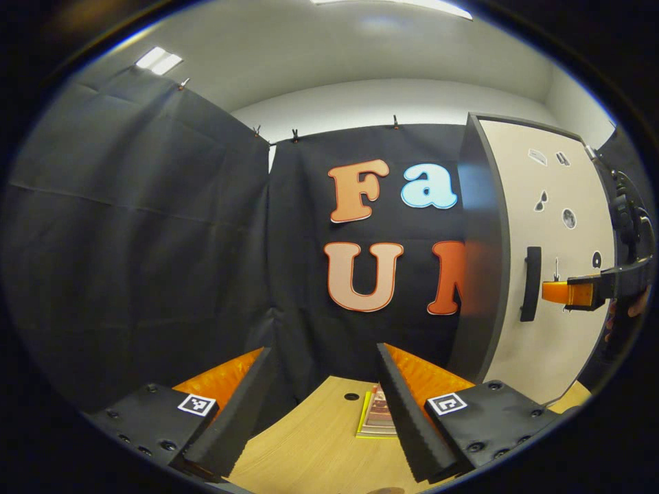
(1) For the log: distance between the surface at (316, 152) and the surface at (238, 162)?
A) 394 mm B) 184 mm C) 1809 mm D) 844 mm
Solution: A) 394 mm
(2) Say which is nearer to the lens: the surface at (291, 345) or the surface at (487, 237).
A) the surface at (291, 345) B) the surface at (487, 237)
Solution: B) the surface at (487, 237)
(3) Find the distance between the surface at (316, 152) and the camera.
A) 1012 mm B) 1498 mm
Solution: A) 1012 mm
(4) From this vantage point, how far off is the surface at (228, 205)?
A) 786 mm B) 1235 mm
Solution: A) 786 mm
